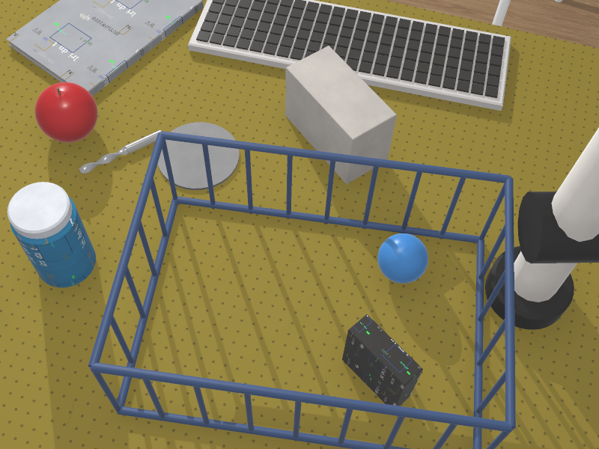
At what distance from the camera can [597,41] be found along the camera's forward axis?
236.4 centimetres

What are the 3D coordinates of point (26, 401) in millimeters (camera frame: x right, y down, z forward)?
(-285, 185, 780)

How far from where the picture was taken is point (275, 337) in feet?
2.700

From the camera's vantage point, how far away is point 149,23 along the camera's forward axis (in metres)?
1.048

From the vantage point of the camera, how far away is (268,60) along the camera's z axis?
1018 mm

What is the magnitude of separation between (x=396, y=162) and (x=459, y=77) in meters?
0.283

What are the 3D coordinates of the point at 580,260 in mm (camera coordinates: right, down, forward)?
(270, 34, 717)

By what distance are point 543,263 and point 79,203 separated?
0.539 meters

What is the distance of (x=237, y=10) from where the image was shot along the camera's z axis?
1.059 meters

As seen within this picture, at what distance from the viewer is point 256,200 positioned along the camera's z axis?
3.001 feet

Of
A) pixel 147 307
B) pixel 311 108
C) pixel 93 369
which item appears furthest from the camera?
pixel 311 108

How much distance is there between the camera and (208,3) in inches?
42.10

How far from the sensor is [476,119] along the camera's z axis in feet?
3.247

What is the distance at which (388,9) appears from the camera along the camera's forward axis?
3.583 feet

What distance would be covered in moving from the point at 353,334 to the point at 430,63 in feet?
1.475

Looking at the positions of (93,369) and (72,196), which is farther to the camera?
(72,196)

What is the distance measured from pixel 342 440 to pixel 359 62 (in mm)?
517

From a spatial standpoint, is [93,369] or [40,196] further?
[40,196]

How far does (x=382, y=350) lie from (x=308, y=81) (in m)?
0.345

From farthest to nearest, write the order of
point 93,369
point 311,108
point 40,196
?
point 311,108 > point 40,196 > point 93,369

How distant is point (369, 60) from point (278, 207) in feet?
0.844

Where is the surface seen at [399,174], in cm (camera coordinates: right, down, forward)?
(12.6, -6.3, 94.0)
